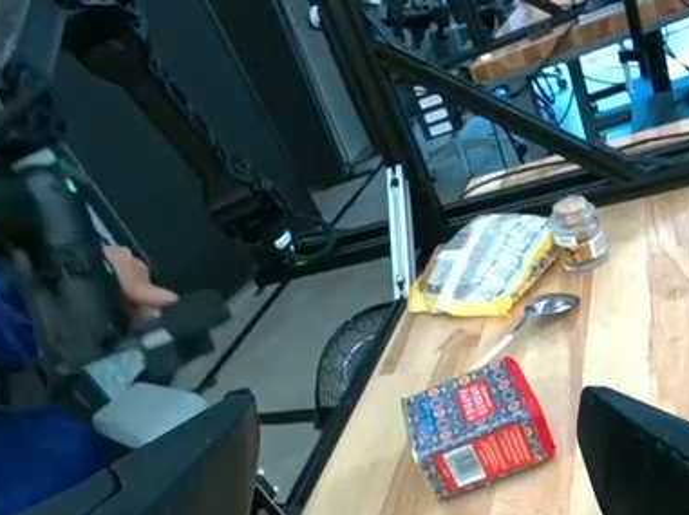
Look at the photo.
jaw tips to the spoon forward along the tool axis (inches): 14.6
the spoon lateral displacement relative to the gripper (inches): 5.3 to the right
